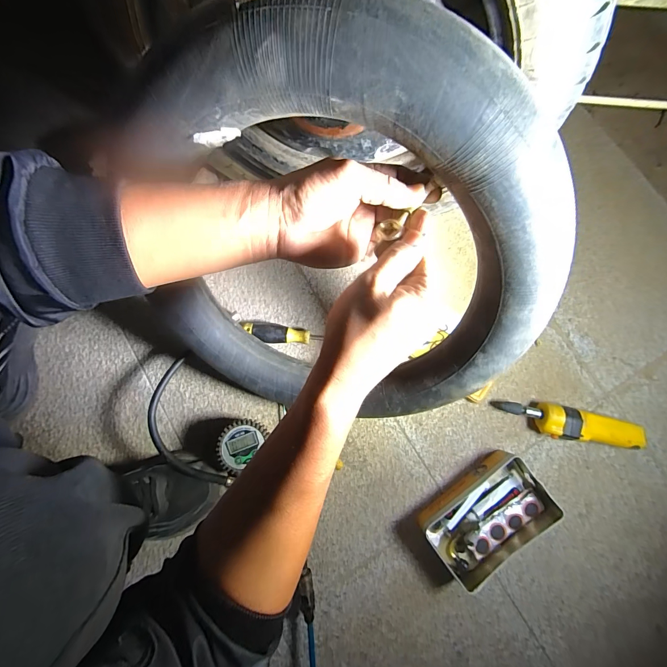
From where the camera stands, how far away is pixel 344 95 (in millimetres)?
199

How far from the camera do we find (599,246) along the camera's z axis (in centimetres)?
54.6

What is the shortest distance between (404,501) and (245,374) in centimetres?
30.0

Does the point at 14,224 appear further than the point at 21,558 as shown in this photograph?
Yes

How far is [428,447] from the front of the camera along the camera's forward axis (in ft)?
1.620

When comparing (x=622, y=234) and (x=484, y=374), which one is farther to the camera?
(x=622, y=234)

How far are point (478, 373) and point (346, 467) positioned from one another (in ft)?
0.860

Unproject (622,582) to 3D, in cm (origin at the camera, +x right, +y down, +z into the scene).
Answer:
(40.8, 35.3, 45.9)

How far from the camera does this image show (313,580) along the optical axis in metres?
0.463

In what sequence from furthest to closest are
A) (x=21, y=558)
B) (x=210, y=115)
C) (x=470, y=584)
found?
(x=470, y=584) → (x=210, y=115) → (x=21, y=558)

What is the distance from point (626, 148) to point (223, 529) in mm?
845

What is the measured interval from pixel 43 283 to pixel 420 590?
1.851 ft

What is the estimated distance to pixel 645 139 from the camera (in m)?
0.600

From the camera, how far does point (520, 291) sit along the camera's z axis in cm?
26.2

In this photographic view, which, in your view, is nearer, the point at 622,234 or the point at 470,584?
the point at 470,584

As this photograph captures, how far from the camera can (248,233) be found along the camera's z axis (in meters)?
0.239

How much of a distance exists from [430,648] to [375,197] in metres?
0.582

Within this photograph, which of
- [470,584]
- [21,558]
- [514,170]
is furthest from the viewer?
[470,584]

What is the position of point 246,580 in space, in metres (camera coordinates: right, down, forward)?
(-0.057, 0.163, 0.214)

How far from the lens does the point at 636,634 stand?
0.443 metres

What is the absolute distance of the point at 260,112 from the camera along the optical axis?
0.225 m

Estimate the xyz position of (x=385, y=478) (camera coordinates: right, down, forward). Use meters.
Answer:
(0.078, 0.218, 0.487)

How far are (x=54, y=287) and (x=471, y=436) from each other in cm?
52.0
